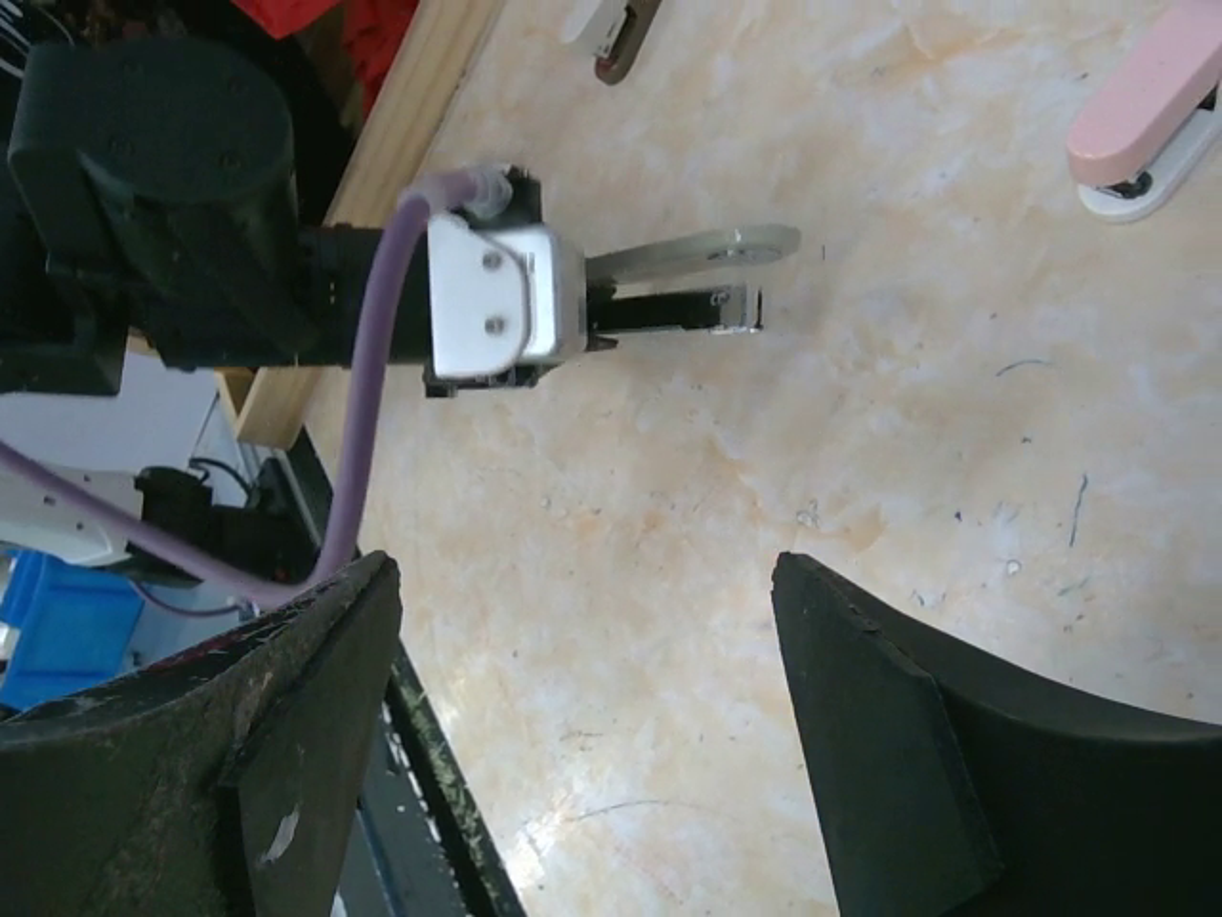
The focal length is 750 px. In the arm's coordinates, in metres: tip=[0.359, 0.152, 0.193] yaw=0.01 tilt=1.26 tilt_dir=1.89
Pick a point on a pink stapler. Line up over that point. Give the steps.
Pink stapler: at (1152, 123)
Spot straight below the gripper: (927, 615)
Offset right in the image ≈ 0.096 m
Offset up in the image ≈ 0.136 m
Image right, in the arm's axes = (cos(yaw), sin(yaw)) = (cos(0.01), sin(0.01)) = (1.000, 0.010)
Image up, in the arm's axes = (-sin(yaw), cos(yaw)) = (-0.010, 1.000)
Move = offset right × image right + offset up × image up = 0.096 × (1.000, 0.010) + 0.136 × (-0.010, 1.000) = (0.095, 0.137) m
Goal = tip + move = (0.359, 0.152) + (0.095, 0.137) = (0.454, 0.289) m
Distance to move = √(0.095² + 0.137²) = 0.167 m
Lined up before moving (within 0.02 m)? 0.167 ≥ 0.02, so no
